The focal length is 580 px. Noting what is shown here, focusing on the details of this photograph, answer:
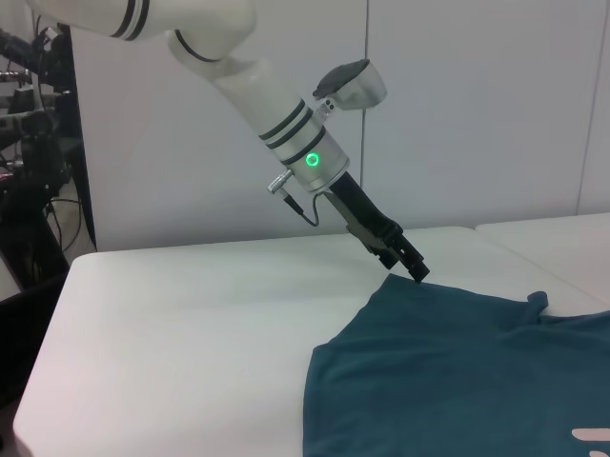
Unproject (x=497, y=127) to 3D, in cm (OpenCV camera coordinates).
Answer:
(29.1, -16.2, 90.9)

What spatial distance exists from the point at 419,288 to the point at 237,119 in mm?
356

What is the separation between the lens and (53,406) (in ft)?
1.54

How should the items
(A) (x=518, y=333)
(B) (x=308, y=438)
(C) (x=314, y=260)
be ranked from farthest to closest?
(C) (x=314, y=260)
(A) (x=518, y=333)
(B) (x=308, y=438)

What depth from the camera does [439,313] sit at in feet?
2.03

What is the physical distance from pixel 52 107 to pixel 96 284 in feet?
3.22

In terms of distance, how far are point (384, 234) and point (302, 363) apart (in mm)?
173

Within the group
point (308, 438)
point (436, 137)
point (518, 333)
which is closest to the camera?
point (308, 438)

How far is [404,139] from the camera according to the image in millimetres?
886

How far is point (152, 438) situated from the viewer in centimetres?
43.3

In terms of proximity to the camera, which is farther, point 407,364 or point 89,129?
point 89,129

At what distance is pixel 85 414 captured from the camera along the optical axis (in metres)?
0.46

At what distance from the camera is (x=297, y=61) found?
0.81 meters

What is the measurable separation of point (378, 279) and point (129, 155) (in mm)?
390

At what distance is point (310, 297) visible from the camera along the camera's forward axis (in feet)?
2.21

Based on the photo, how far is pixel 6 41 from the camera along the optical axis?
53.84 inches

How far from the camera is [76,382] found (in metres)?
0.50

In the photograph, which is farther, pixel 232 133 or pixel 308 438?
pixel 232 133

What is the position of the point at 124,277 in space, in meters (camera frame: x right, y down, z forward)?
(-0.231, 0.058, 0.720)

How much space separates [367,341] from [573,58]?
608 mm

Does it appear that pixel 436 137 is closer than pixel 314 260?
No

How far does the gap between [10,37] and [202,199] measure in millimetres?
846

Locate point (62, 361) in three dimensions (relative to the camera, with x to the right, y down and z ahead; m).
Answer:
(-0.227, 0.120, 0.534)
